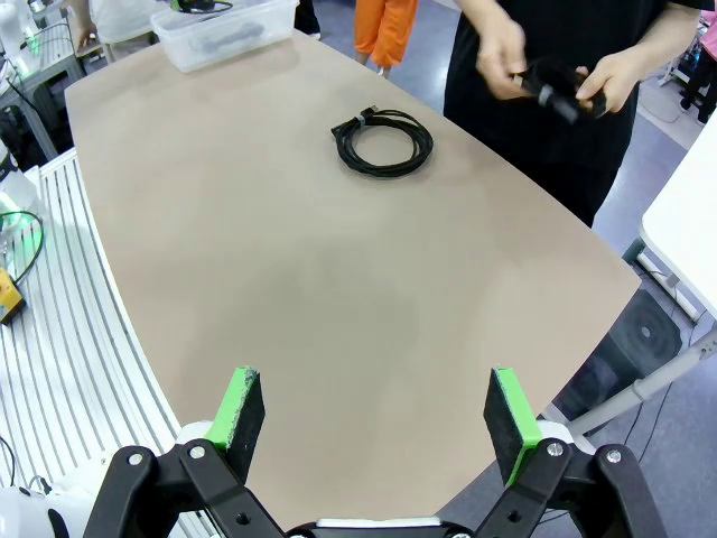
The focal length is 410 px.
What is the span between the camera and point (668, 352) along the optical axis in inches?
36.91

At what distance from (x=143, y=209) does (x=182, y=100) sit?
0.988 ft

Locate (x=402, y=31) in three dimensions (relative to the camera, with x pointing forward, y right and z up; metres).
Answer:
(1.727, 0.208, 1.213)

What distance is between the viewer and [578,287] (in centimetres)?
48.5

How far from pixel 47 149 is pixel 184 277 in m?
1.896

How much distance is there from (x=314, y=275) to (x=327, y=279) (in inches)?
0.68

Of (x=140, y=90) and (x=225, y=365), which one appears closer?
(x=225, y=365)

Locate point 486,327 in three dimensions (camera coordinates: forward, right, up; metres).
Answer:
(0.450, 0.146, -0.057)

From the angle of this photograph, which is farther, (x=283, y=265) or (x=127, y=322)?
(x=127, y=322)

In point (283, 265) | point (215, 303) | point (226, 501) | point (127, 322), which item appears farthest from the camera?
point (127, 322)

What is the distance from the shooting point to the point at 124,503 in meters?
0.071

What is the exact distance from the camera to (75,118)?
0.687 m

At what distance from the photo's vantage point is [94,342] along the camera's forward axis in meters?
0.570

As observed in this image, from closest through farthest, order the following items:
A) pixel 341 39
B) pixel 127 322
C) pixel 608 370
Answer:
pixel 127 322 < pixel 608 370 < pixel 341 39

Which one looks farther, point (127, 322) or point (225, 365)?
point (127, 322)

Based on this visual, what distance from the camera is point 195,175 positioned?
574 mm

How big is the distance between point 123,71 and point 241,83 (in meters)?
0.378

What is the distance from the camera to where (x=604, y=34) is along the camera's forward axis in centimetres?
45.4

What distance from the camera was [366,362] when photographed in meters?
0.424

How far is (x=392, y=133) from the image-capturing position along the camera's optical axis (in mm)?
638

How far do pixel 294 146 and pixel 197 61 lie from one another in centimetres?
38.8

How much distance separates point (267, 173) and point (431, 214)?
0.250m

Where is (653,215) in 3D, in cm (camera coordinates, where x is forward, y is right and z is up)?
(58.8, 52.9, 11.3)
